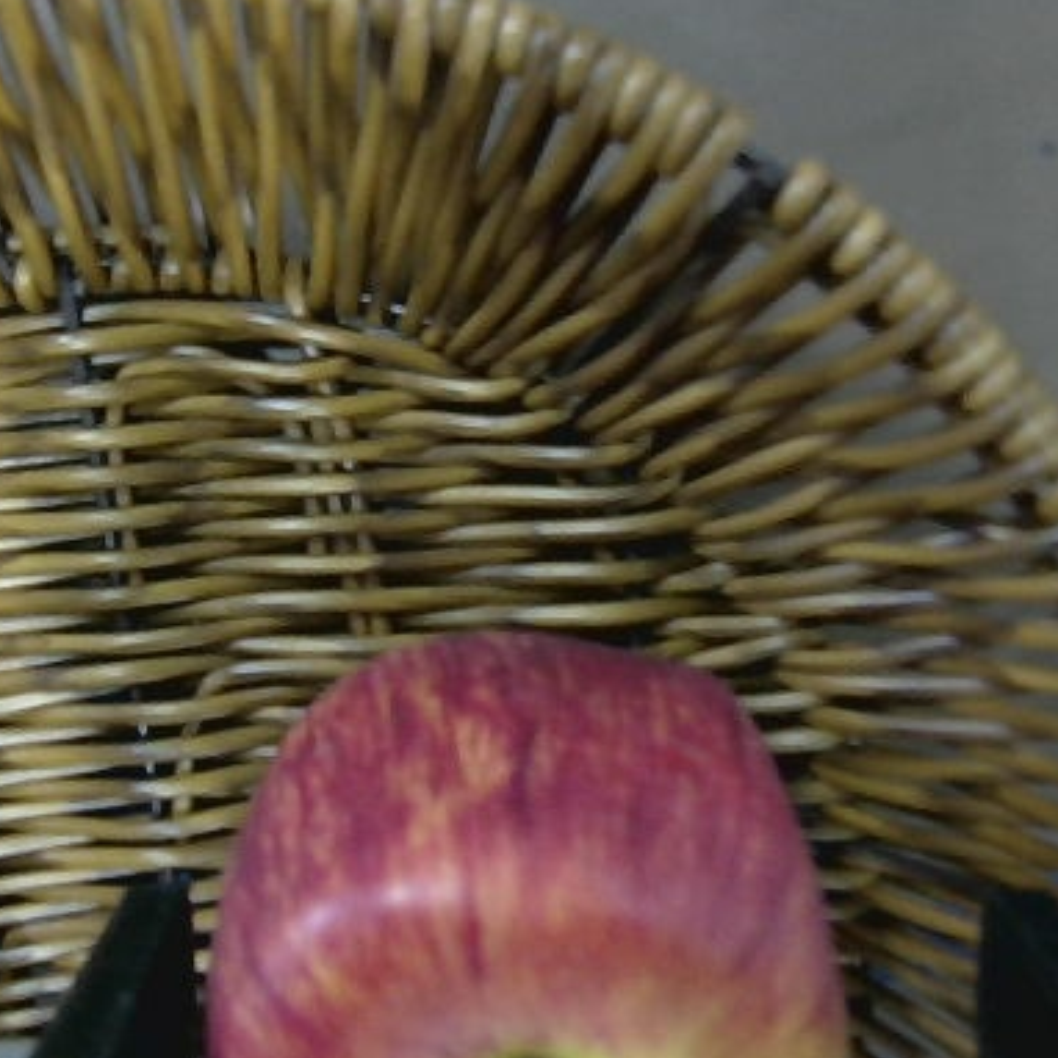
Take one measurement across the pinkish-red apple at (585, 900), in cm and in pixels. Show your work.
Physical span ≈ 5.6 cm
Opposite edges: (222, 900), (823, 900)
Span in the image = 823 − 222 = 601 px
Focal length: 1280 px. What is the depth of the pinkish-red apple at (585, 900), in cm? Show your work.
Depth = focal length × physical span / span in the image = 1280 × 5.6 / 601 = 11.9 cm
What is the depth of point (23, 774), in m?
0.169
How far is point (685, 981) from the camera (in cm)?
11.1
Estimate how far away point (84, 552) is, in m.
0.163
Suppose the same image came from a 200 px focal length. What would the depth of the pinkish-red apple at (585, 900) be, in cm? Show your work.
Depth = focal length × physical span / span in the image = 200 × 5.6 / 601 = 1.9 cm
